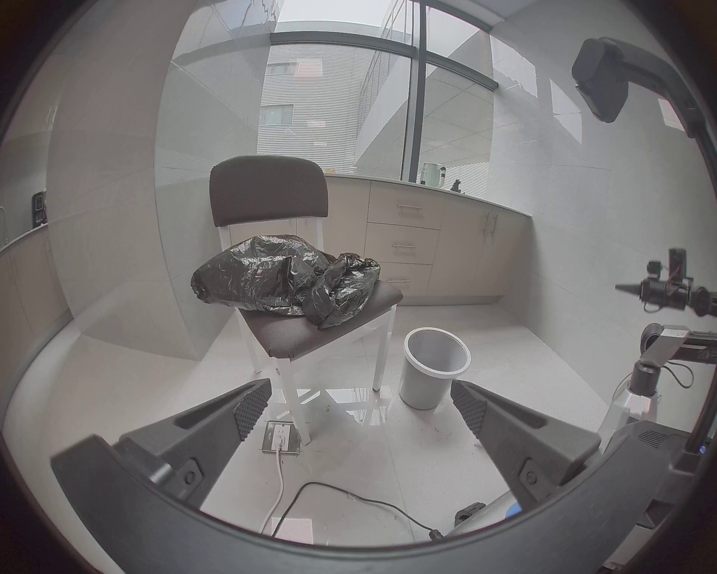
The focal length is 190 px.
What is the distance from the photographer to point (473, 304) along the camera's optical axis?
57.68 inches

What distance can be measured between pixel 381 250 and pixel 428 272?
35.8 centimetres

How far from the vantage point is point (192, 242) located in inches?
25.69

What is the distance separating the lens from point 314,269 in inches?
19.85

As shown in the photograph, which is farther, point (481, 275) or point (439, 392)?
point (481, 275)

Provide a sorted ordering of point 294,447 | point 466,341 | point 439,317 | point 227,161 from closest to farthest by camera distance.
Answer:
point 227,161 → point 294,447 → point 466,341 → point 439,317

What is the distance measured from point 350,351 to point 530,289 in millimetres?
1368

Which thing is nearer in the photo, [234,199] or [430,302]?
[234,199]

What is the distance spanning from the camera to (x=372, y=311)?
438 mm

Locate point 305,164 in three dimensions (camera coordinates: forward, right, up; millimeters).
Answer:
(559, -181, 406)

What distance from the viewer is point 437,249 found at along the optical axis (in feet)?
3.721

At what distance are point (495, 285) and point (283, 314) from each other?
1563mm

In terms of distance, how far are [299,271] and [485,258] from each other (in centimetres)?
131.2

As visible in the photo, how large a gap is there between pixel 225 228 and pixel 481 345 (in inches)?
52.55

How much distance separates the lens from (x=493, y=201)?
4.760 ft

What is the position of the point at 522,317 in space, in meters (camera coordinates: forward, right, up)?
(1.199, 1.258, -0.236)

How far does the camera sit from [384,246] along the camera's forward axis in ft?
3.553

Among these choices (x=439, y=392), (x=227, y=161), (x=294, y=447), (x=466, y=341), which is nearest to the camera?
(x=227, y=161)

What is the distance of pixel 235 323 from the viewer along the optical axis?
100.1cm

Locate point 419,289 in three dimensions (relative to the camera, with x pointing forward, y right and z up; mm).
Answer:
(1249, 396, -13)

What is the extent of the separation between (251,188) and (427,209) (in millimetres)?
897

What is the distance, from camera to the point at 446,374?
1.679 ft

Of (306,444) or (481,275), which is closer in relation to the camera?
(306,444)
